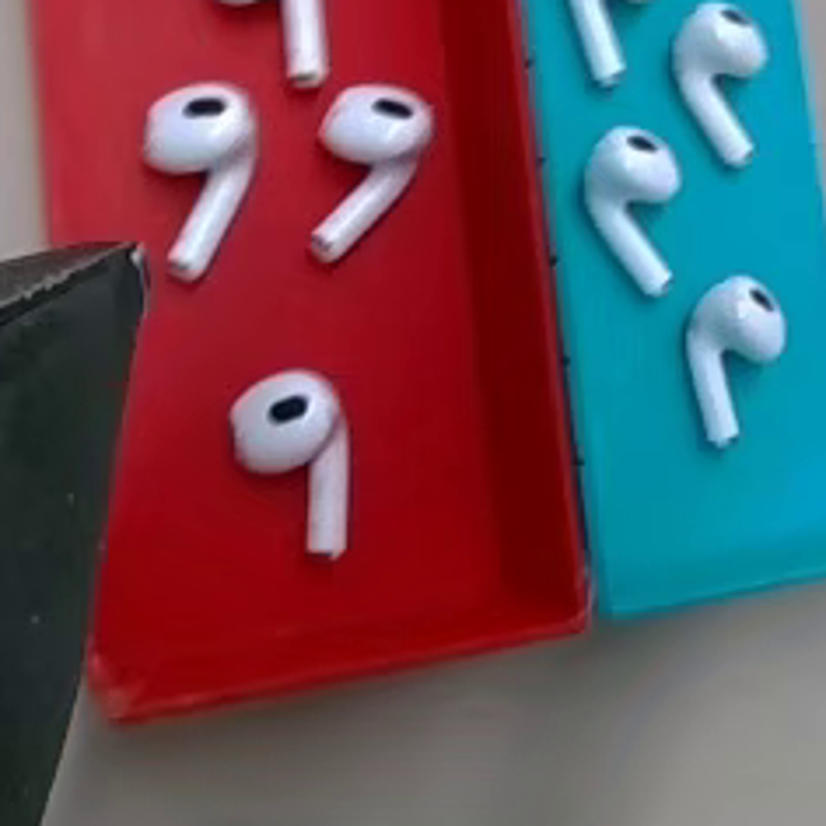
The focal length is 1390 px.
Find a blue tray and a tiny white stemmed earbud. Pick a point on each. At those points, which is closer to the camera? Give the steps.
Blue tray: at (722, 537), depth ≈ 24.4 cm
Tiny white stemmed earbud: at (285, 421), depth ≈ 21.7 cm
Depths: 21.7 < 24.4
Closer: tiny white stemmed earbud
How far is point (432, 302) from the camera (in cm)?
23.5
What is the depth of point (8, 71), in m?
0.222
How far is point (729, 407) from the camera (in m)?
0.244
